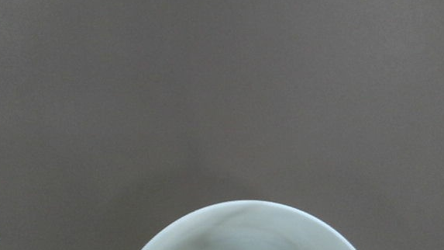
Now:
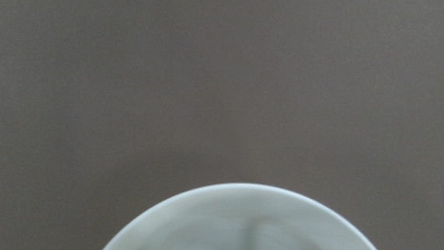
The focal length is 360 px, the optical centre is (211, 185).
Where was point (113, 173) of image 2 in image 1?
[133, 185]
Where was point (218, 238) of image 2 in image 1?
[227, 244]
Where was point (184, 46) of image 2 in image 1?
[197, 74]
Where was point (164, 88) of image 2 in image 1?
[179, 111]
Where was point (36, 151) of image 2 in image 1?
[64, 164]
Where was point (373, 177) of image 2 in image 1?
[358, 192]
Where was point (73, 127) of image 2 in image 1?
[98, 144]
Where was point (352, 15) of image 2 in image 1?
[343, 51]
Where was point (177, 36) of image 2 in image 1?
[191, 65]
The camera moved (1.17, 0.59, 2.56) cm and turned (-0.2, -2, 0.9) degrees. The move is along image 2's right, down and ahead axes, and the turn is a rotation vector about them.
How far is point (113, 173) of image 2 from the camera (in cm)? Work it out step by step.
Same point in image 1: (133, 185)
Lens distortion: small
Without the rotation = (133, 185) rotated by (0.2, 2, -0.9) degrees = (146, 185)
Shift in x = 146 - 113 = 33 px
Pixels from centre = 146 - 211 = -65 px
Depth = (focal length × move right - pixels from centre × move ahead) / shift = (360 × 1.17 - (-65) × 2.56) / 33 = (421.2 - (-166.4)) / 33 = 587.6 / 33 = 17.8 cm
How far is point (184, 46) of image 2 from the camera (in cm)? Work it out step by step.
Same point in image 1: (197, 74)
Lens distortion: small
Without the rotation = (197, 74) rotated by (0.2, 2, -0.9) degrees = (208, 73)
Shift in y = 73 - 46 = 27 px
Pixels from centre = 73 - 185 = -112 px
Depth = (focal length × move down - pixels from centre × move ahead) / shift = (360 × 0.59 - (-112) × 2.56) / 27 = (212.4 - (-286.72)) / 27 = 499.12 / 27 = 18.5 cm
